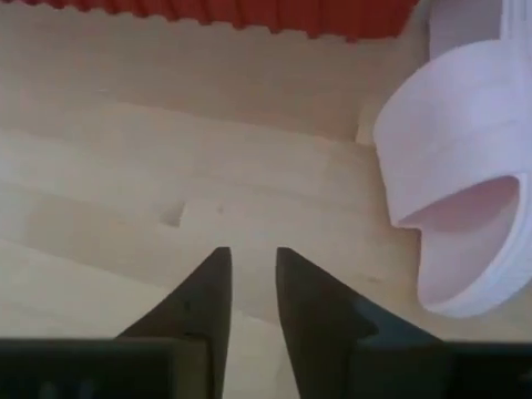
forward reach from the jaw tips to the slide at (484, 166):
0.071m
lateral correction for the slide at (484, 166):
Right
